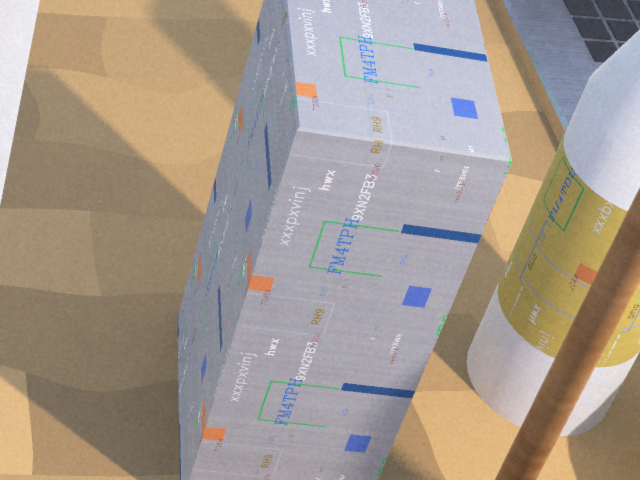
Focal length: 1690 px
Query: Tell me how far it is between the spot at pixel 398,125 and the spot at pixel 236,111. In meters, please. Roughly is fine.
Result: 0.11 m
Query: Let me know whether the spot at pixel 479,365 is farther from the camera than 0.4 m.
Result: yes
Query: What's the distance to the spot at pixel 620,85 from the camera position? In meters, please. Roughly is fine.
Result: 0.57 m
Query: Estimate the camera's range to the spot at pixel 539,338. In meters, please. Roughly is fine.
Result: 0.63 m
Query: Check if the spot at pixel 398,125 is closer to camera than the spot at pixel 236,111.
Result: yes
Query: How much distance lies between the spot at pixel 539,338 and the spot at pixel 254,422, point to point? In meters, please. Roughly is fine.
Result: 0.13 m
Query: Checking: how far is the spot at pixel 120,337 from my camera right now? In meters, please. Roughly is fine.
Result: 0.64 m
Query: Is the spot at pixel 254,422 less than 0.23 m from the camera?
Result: no
